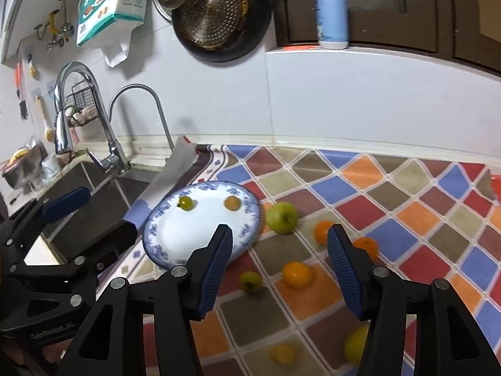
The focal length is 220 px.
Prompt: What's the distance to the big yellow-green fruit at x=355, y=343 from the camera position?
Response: 155 millimetres.

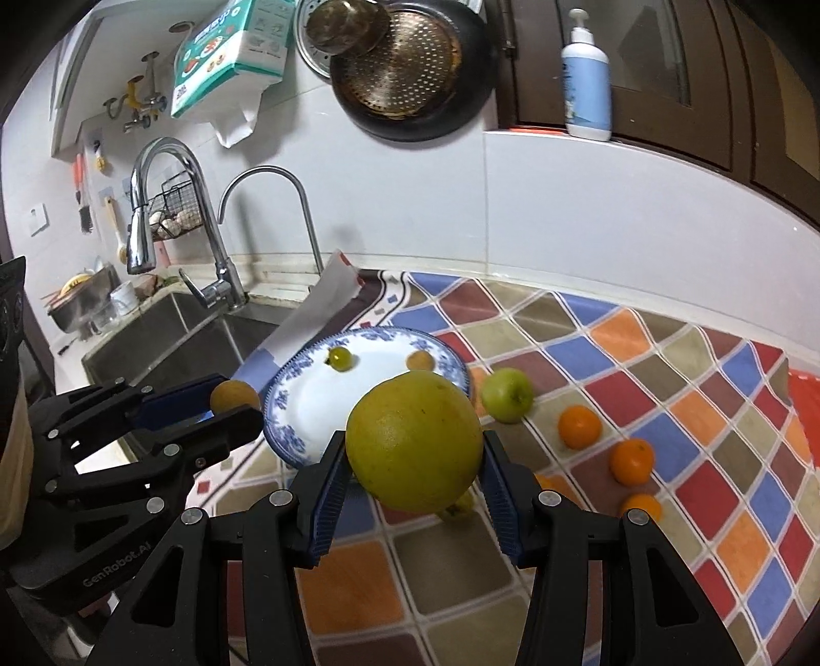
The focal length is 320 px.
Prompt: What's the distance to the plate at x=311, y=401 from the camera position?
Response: 326 millimetres.

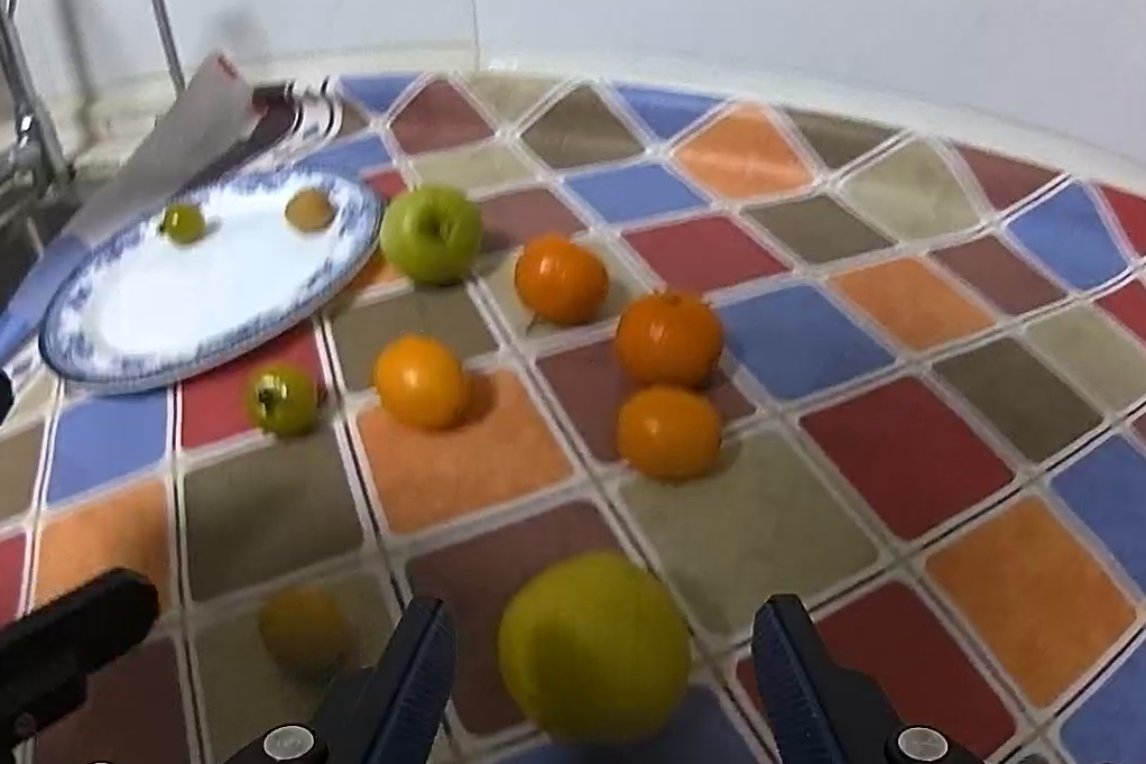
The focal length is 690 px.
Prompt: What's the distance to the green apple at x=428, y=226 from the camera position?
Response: 301 millimetres.

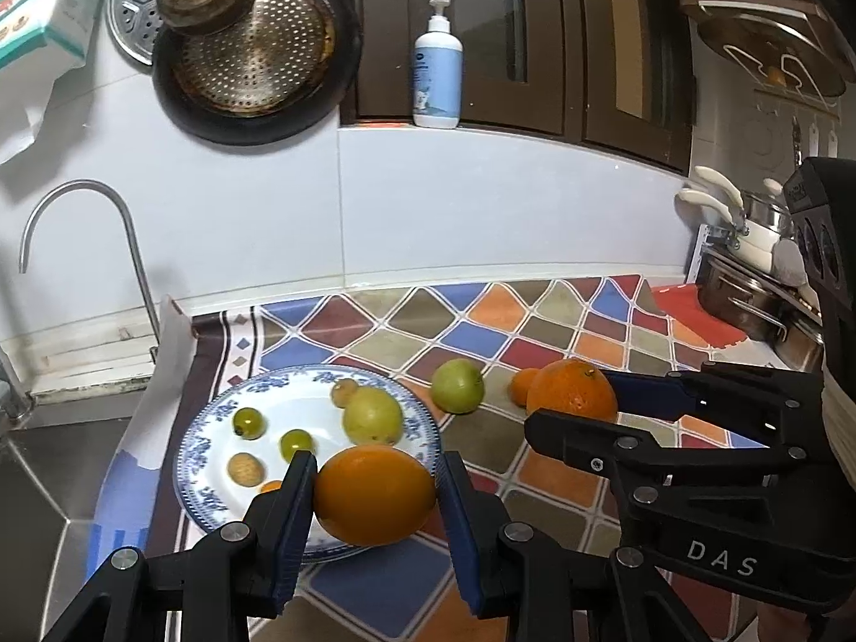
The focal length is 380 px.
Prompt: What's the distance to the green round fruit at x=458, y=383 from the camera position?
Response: 325 millimetres.

